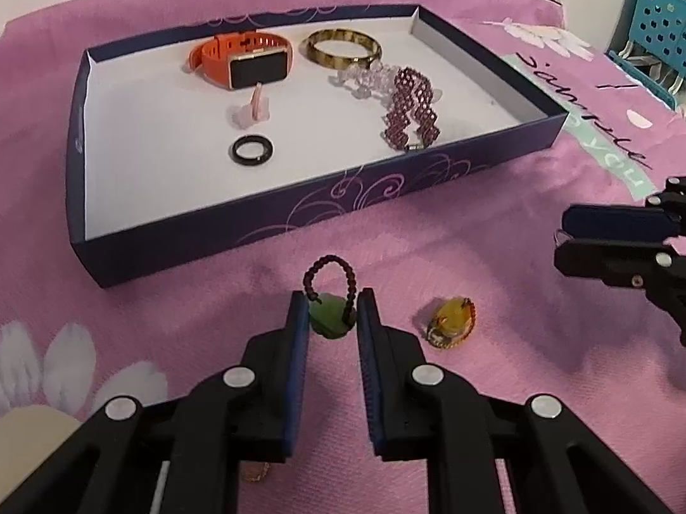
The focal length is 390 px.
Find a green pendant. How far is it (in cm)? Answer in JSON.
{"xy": [328, 321], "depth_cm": 12.1}
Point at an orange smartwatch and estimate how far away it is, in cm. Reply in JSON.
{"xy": [244, 58], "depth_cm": 23.5}
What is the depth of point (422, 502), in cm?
10.3
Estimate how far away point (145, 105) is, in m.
0.230
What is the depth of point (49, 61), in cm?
27.7
